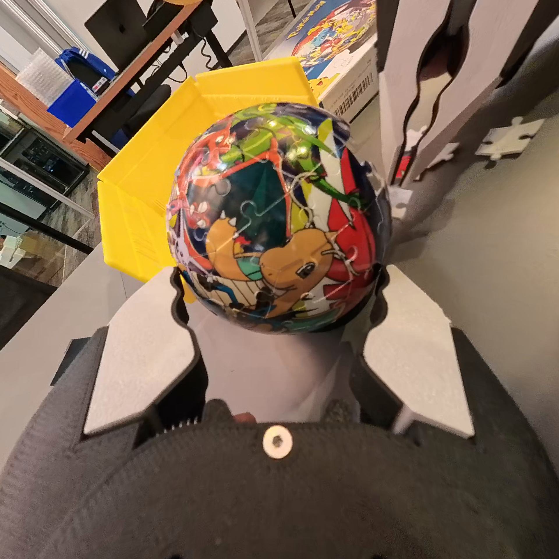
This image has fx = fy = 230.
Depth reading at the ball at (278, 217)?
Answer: 0.084 meters
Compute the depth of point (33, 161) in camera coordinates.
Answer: 4.637 meters
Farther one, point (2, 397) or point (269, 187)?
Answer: point (2, 397)
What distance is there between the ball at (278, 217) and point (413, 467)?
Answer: 0.075 meters
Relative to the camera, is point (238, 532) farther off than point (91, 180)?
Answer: no
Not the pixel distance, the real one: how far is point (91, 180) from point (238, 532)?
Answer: 6.318 meters
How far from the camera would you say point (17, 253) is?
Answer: 2.789 meters
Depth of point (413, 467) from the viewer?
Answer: 0.045 meters
